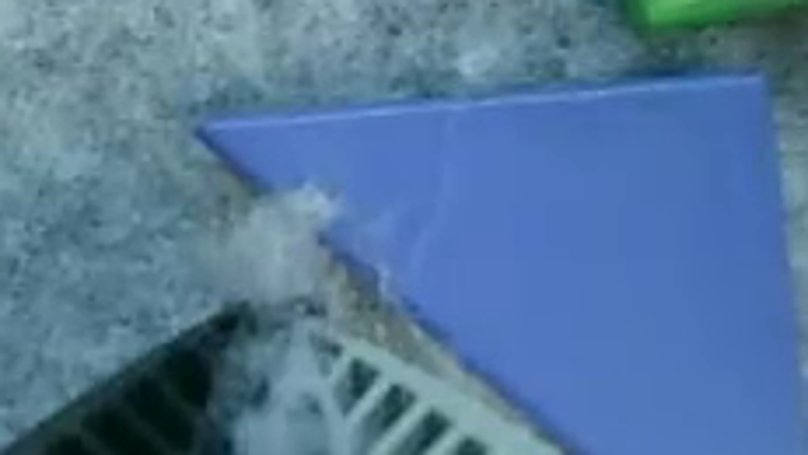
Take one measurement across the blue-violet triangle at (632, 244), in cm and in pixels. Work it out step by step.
Physical span: about 3.2 cm
Edge pixels: (509, 393), (764, 87)
Apparent span = sqrt((764 - 509)^2 + (393 - 87)^2) = 398 px
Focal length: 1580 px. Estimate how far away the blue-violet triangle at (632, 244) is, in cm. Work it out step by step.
Depth = focal length * physical span / apparent span = 1580 * 3.2 / 398 = 12.7 cm
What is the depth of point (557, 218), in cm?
12.7
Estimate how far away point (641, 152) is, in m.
0.13
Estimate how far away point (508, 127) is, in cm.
12.9
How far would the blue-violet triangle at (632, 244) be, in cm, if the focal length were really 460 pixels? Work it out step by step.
Depth = focal length * physical span / apparent span = 460 * 3.2 / 398 = 3.7 cm
